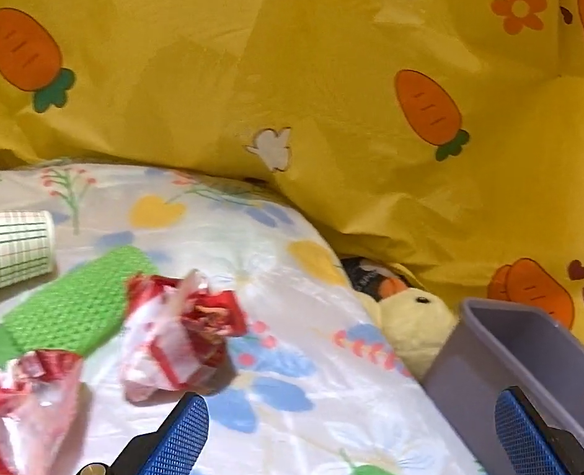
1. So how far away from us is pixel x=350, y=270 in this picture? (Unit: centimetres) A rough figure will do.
About 63 centimetres from the camera.
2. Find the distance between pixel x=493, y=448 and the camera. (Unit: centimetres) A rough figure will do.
Close to 22 centimetres.
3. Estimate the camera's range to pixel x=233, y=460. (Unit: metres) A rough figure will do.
Close to 0.19 metres.
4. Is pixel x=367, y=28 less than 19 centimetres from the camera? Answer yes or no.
no
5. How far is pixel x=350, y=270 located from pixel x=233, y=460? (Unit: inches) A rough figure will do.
~18 inches
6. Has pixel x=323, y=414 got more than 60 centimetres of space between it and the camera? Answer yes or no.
no
